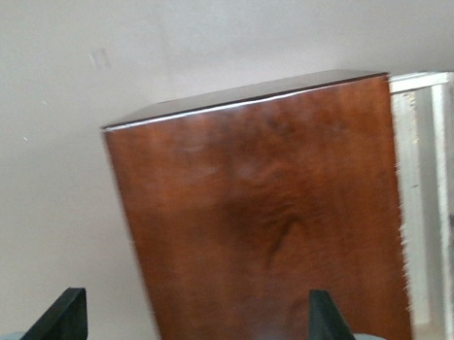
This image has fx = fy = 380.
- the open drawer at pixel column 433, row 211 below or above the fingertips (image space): Above.
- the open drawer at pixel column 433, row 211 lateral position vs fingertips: 24 cm to the right.
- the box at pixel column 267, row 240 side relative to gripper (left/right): Right.
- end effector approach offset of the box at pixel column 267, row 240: 19 cm.
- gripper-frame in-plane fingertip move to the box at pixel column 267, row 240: 5 cm to the right and 3 cm down.
